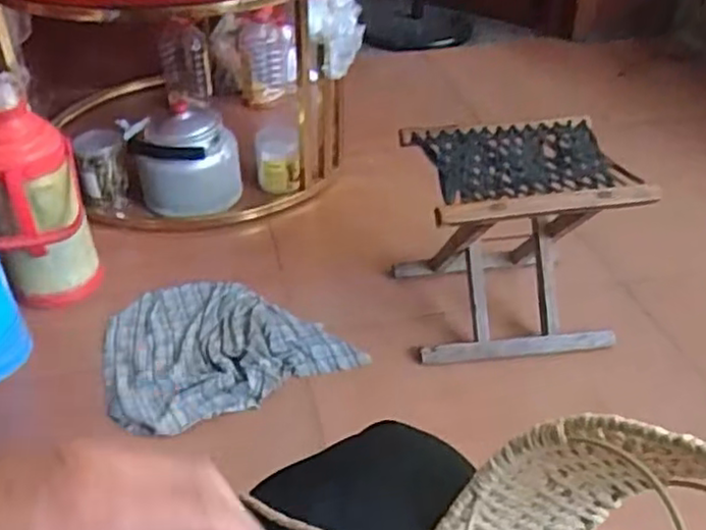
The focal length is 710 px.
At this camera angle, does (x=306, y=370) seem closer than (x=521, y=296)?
Yes

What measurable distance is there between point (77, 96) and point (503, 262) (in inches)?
47.65

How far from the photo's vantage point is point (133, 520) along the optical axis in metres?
0.295

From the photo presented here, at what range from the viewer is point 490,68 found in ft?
6.163

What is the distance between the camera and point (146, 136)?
53.69 inches

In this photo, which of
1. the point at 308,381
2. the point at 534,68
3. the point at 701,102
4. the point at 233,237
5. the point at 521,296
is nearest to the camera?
the point at 308,381

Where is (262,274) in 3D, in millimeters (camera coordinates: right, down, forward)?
(-173, 18, 1344)

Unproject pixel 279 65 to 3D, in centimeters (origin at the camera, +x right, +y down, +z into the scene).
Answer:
(-19.1, -51.8, 183.6)

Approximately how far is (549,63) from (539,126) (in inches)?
33.51

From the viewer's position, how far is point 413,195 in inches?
56.03

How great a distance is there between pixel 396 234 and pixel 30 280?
2.250ft

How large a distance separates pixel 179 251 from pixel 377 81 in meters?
0.738

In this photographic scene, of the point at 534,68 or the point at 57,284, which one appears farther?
the point at 534,68

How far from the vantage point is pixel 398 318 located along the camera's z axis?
122.1 centimetres

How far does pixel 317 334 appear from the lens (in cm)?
117.0

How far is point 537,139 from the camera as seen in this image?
1.137 m

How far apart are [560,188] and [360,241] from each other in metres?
0.450

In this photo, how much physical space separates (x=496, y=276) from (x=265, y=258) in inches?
17.25

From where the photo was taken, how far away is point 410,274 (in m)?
1.298

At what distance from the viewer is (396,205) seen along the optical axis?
141.7 cm

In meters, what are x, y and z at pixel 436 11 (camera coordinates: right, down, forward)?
(0.266, -0.807, 2.276)

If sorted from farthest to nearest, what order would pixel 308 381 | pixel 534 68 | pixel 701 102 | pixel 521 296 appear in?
pixel 534 68, pixel 701 102, pixel 521 296, pixel 308 381

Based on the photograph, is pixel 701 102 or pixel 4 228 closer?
pixel 4 228
